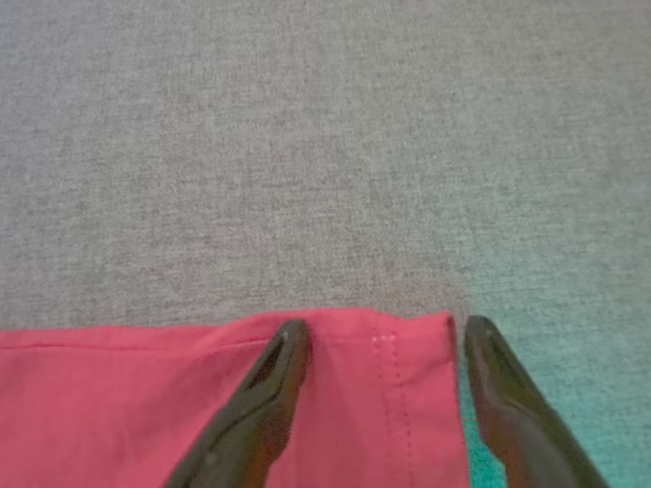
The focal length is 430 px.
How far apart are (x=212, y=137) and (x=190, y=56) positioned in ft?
0.130

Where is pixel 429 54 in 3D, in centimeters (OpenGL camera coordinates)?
(3.8, 6.8, -16.0)

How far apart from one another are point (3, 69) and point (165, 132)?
76 millimetres

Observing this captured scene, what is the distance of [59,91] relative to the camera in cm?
17.4

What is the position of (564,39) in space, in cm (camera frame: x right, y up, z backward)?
(8.3, 7.1, -14.8)

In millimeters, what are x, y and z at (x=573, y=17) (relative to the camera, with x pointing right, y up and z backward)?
(88, 81, -151)

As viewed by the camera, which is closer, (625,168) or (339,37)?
(625,168)

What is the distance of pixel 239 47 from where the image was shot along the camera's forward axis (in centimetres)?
17.1

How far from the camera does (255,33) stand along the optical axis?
0.173 m

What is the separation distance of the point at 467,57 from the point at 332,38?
5.0cm

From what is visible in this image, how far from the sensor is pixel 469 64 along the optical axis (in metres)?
0.155

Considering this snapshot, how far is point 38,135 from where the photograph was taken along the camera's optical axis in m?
0.167

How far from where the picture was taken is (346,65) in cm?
16.2

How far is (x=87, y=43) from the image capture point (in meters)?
0.183

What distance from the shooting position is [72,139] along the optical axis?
16.5 cm

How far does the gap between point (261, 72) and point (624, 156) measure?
0.404 ft

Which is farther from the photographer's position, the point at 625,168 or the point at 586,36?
the point at 586,36

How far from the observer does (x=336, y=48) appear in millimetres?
165

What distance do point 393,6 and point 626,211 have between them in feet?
0.374

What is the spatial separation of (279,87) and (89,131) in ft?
0.225
